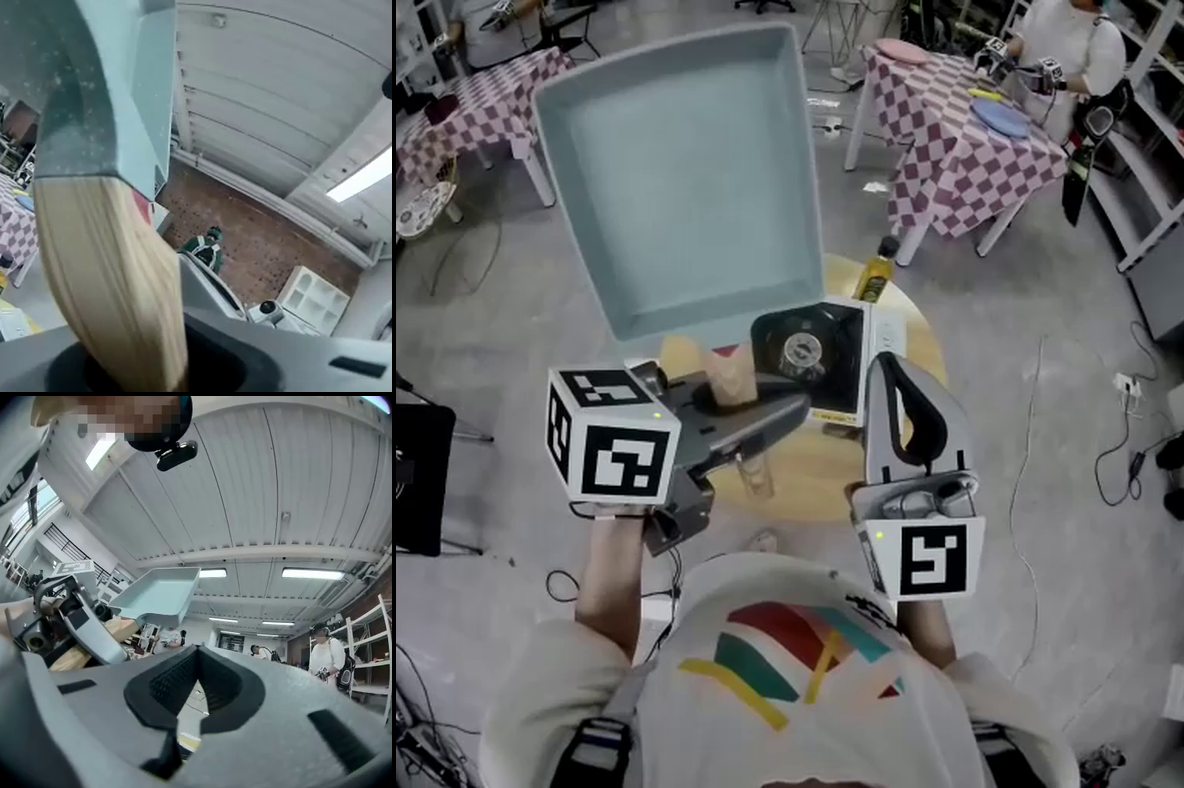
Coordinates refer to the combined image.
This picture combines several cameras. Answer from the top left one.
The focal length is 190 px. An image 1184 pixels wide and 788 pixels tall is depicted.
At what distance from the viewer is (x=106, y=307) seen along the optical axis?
0.049m

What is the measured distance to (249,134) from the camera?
2.550m

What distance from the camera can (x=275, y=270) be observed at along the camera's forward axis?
9.297 feet

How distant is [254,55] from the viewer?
1.536 m

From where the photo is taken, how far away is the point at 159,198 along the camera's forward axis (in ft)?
11.001

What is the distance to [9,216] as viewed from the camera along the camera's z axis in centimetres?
75.3

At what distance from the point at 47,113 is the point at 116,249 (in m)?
0.059

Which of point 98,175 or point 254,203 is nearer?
point 98,175

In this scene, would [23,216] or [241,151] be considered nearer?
[23,216]

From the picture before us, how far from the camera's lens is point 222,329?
6.5 centimetres

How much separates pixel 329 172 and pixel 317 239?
1.280m

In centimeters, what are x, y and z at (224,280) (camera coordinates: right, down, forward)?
(47.7, 132.0, 284.0)

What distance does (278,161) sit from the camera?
2665mm

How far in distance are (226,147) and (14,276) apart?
327.3cm

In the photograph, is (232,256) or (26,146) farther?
(26,146)

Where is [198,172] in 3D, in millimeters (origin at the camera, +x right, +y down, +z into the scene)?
(39, -424, 3474)

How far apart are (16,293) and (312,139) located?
3.299 metres
